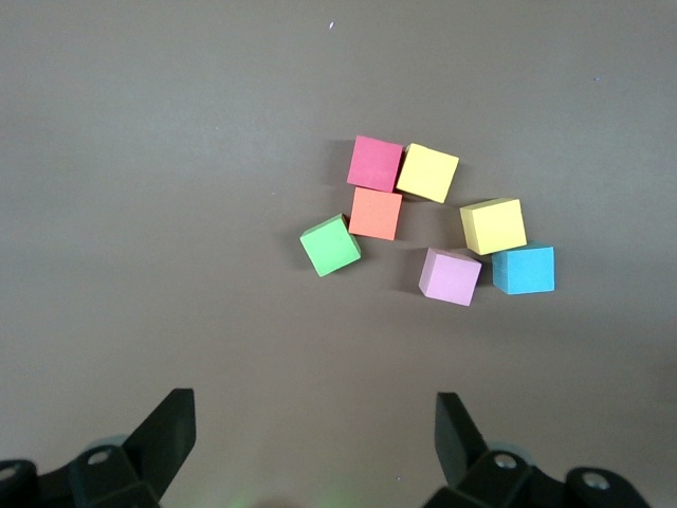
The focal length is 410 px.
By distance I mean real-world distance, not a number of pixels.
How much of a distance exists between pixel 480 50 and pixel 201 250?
1.568ft

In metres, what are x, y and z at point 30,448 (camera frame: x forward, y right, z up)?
(0.679, -0.520, -0.316)

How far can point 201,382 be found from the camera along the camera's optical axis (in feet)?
2.12

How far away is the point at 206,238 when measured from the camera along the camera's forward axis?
1.975ft

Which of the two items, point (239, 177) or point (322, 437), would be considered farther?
point (322, 437)

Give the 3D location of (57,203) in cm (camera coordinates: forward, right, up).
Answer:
(60.1, -42.0, 8.1)

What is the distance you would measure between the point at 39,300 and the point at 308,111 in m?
0.50

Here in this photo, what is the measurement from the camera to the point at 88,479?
3.75 inches

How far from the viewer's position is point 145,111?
22.50 inches

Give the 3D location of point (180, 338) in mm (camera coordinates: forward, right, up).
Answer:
(633, -250, -123)

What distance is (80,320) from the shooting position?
0.63 metres

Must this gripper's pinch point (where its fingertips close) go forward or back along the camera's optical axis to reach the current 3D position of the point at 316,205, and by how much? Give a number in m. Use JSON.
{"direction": "forward", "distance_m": 0.424}

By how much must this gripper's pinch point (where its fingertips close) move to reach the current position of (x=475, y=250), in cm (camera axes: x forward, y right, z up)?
(38.8, 19.0, 7.3)

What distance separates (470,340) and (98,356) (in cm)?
57.9

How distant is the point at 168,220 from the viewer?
1.967ft

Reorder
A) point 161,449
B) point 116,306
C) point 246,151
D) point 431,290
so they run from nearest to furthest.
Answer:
1. point 161,449
2. point 431,290
3. point 246,151
4. point 116,306

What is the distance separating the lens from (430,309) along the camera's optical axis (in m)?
0.61

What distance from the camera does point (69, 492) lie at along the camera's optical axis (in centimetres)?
9.8

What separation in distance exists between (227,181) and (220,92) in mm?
121

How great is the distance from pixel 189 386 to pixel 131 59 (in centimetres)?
48.7

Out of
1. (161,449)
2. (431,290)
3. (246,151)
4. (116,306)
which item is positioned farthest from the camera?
(116,306)

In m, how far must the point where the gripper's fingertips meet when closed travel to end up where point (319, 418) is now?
0.52

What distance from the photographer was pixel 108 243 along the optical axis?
60.9 centimetres

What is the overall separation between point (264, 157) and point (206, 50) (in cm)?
16.1

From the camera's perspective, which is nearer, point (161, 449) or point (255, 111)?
point (161, 449)

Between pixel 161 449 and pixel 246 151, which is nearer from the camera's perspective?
pixel 161 449

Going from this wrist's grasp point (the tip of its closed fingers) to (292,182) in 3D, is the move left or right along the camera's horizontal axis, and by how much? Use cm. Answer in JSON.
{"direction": "left", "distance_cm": 6.0}
